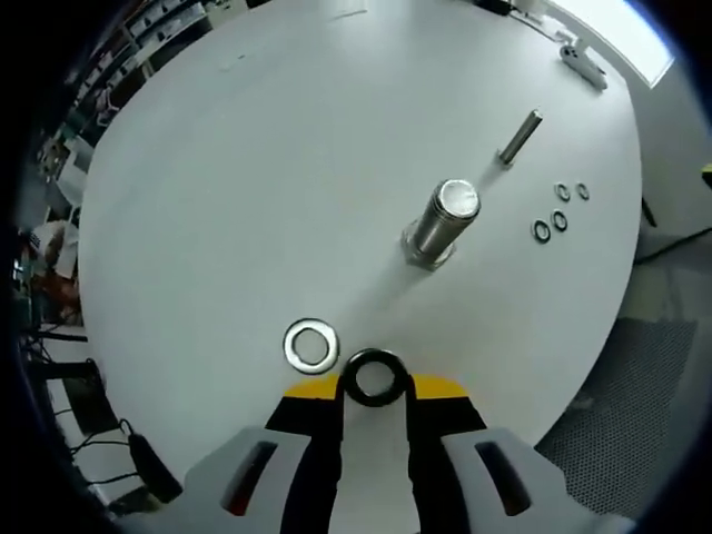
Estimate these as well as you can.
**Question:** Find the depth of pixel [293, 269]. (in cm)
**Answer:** I'd say 14.8 cm.

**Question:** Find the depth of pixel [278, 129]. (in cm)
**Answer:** I'd say 17.1 cm.

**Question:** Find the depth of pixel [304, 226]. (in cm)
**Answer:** I'd say 15.3 cm.

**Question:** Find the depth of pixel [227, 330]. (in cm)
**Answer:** I'd say 14.2 cm.

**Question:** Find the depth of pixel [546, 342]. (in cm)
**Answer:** I'd say 13.3 cm.

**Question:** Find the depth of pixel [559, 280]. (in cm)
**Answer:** I'd say 14.1 cm.

